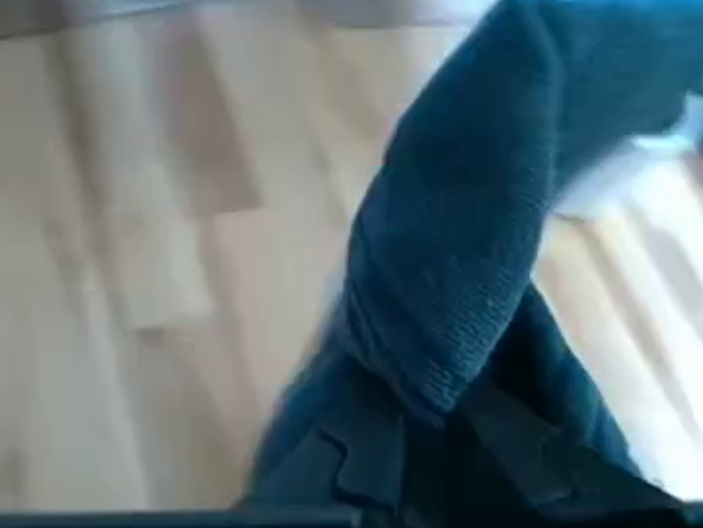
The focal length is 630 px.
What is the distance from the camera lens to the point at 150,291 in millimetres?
292

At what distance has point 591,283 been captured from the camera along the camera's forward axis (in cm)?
36.4

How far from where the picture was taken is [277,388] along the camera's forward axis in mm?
287

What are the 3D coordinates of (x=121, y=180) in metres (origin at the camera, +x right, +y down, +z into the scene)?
(-0.114, -0.041, 0.313)

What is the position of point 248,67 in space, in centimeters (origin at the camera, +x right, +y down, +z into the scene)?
(-6.0, -11.4, 36.7)

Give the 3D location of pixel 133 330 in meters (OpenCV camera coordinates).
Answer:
(-0.097, 0.030, 0.282)

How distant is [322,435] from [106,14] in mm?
353

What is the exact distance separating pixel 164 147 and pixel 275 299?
0.10 metres

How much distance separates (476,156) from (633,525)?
70 millimetres

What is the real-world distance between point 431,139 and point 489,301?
0.03 meters

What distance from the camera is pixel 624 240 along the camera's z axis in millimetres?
386

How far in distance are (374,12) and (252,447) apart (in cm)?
29.0

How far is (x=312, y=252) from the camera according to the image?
0.32 meters

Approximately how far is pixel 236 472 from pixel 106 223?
0.434 feet

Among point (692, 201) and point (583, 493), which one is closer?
point (583, 493)

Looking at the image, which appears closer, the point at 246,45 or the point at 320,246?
the point at 320,246

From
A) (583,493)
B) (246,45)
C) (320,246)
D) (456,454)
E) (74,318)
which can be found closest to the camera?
(583,493)

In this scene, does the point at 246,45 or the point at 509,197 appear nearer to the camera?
the point at 509,197

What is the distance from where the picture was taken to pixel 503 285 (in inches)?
3.69

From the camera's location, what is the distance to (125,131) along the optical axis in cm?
32.6

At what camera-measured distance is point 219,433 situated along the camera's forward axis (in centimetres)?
27.2

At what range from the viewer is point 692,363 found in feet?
1.18

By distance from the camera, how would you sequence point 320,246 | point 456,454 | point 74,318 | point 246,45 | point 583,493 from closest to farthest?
point 583,493 → point 456,454 → point 74,318 → point 320,246 → point 246,45
